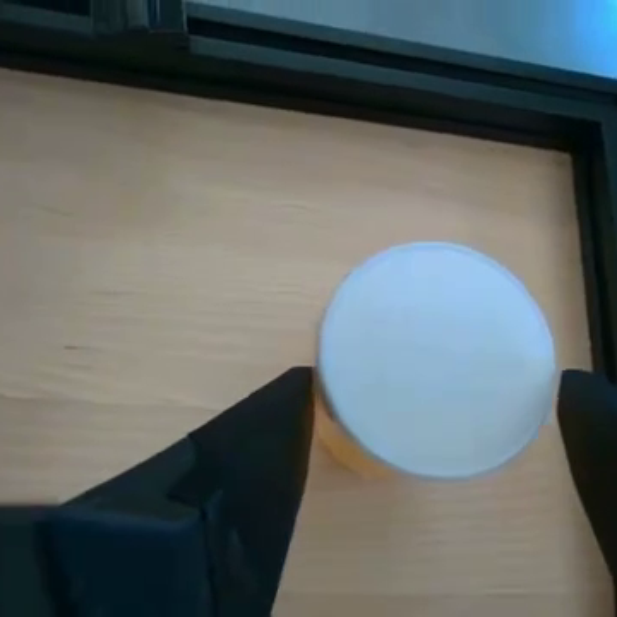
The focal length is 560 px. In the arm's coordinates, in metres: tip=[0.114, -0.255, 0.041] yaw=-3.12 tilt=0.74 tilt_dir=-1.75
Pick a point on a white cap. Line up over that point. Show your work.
White cap: at (439, 374)
Going straight down, the gripper lands at: (438, 399)
Gap right in the picture ≈ -0.002 m
Gap up in the picture ≈ 0.002 m
Picture right, in the arm's axes = (cos(yaw), sin(yaw)) = (cos(-3.12), sin(-3.12)) = (-1.000, -0.022)
Picture up, in the arm's axes = (-sin(yaw), cos(yaw)) = (0.022, -1.000)
Move = gap right * picture right + gap up * picture up = -0.002 * (-1.000, -0.022) + 0.002 * (0.022, -1.000) = (0.002, -0.002) m
New position = tip + move = (0.114, -0.255) + (0.002, -0.002) = (0.116, -0.257) m
Length of the move = sqrt(0.002^2 + (-0.002)^2) = 0.003 m
Already lined up (within 0.02 m)? 0.003 < 0.02, so yes
